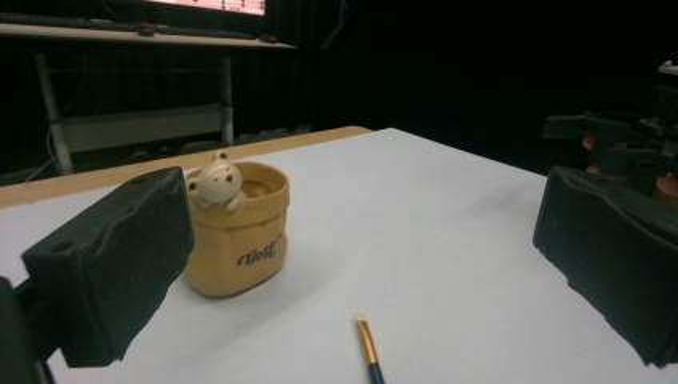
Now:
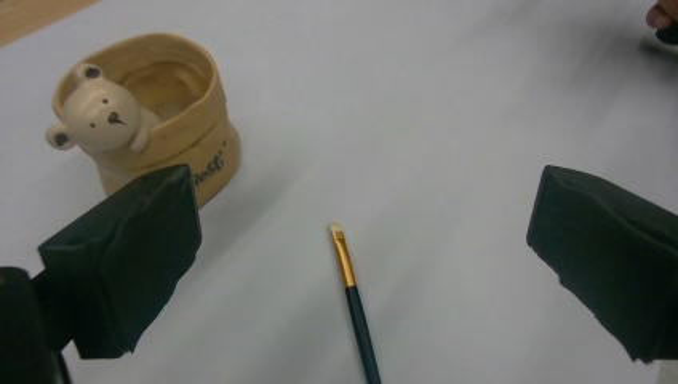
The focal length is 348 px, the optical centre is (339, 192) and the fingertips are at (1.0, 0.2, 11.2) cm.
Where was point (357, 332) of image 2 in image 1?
out of view
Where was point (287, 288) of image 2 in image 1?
[312, 360]
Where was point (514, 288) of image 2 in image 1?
out of view
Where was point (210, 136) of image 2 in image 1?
[273, 223]
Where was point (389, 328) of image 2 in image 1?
out of view
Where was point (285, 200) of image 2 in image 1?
[318, 295]
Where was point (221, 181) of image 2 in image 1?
[268, 271]
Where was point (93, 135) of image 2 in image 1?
[212, 186]
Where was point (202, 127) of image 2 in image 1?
[271, 212]
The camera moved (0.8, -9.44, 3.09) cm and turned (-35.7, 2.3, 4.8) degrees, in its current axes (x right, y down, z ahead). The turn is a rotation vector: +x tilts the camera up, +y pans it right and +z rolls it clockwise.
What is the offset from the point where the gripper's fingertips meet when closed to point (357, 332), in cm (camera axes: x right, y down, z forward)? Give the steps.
In image 1: out of view, so can't triangulate
Estimated depth: about 19.0 cm
Right of the camera = (x - centre x) * depth / focal length = (357 - 339) * 19.0 / 348 = 1.0 cm
Down from the camera = (y - centre y) * depth / focal length = (332 - 192) * 19.0 / 348 = 7.6 cm
From the fingertips = (right, down, depth) - fingertips = (1.0, 7.6, 19.0) - (1.0, 0.2, 11.2) = (0.0, 7.4, 7.8) cm
Would the fingertips close on that exact spot? no
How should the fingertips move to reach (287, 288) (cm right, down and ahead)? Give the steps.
In image 1: (312, 360)
Lens distortion: small
Without the rotation = (312, 360) rotated by (35.7, -2.3, -4.8) degrees = (305, 134)
Parallax in y = 134 - 288 = -154 px
Pixels from centre = 134 - 192 = -58 px
Depth = (focal length * move down - pixels from centre * move ahead) / parallax = (348 * (-9.44) - (-58) * 3.09) / (-154) = (-3285.12 - (-179.22)) / (-154) = -3105.9 / (-154) = 20.2 cm
Right of the camera = (x - centre x) * depth / focal length = (287 - 339) * 20.2 / 348 = -3.0 cm
Down from the camera = (y - centre y) * depth / focal length = (288 - 192) * 20.2 / 348 = 5.6 cm
From the fingertips = (right, down, depth) - fingertips = (-3.0, 5.6, 20.2) - (1.0, 0.2, 11.2) = (-4.0, 5.4, 9.0) cm
Would the fingertips close on that exact spot? no
